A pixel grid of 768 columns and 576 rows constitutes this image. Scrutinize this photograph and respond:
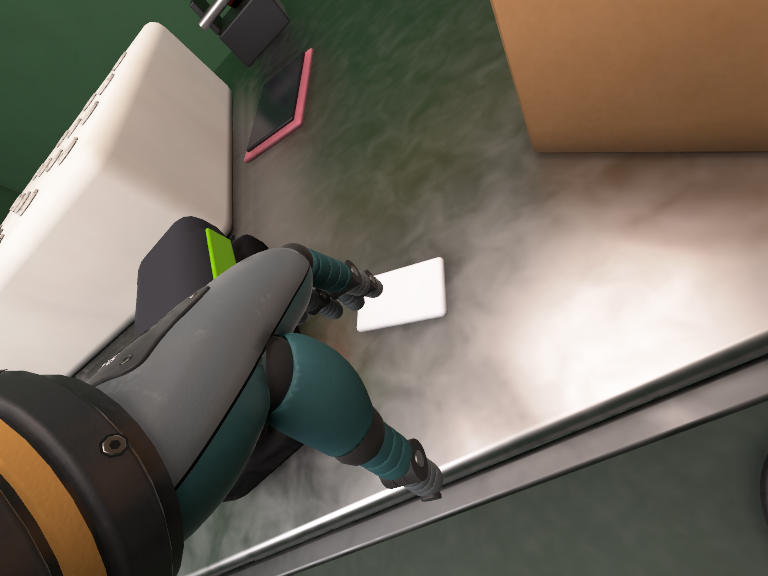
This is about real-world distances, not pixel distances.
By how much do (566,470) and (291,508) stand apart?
0.315m

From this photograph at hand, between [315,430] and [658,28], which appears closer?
[315,430]

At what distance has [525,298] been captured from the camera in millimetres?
341

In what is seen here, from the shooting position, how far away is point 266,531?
15.95 inches

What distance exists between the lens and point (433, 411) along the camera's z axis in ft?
1.142

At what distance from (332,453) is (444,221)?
1.230 ft

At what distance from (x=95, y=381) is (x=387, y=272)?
37.9 cm

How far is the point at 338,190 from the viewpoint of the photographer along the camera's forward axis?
610 millimetres

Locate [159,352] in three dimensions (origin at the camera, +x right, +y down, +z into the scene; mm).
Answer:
(-54, 15, 78)

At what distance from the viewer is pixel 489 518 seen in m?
0.937

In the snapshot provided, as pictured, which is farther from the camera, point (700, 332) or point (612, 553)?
point (612, 553)

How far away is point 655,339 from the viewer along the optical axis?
0.883ft

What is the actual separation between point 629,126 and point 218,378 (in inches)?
15.75

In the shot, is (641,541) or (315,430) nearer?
(315,430)

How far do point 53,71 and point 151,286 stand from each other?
2379 millimetres

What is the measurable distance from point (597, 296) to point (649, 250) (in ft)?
0.196

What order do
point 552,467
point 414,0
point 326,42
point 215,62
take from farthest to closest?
point 215,62 → point 326,42 → point 414,0 → point 552,467

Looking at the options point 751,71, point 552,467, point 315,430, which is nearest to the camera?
point 315,430

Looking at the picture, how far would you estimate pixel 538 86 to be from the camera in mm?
316

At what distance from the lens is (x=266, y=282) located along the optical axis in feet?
0.352

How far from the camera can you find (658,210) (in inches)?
12.00

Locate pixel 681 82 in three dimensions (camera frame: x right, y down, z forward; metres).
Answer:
(0.234, -0.162, 0.256)

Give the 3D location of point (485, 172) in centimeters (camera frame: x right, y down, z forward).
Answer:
(13.6, -15.4, 43.5)
